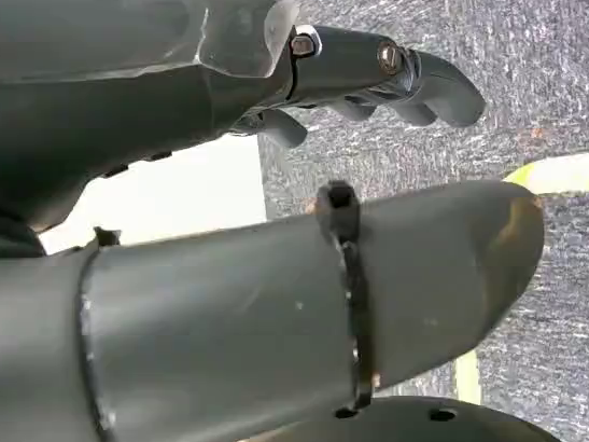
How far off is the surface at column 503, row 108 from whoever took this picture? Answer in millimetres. 584 mm
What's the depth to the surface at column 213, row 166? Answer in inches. 43.4 in
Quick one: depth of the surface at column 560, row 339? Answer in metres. 0.552 m
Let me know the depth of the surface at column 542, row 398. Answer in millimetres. 583 mm
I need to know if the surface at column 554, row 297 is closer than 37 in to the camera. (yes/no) Yes
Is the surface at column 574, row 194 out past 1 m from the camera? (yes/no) No
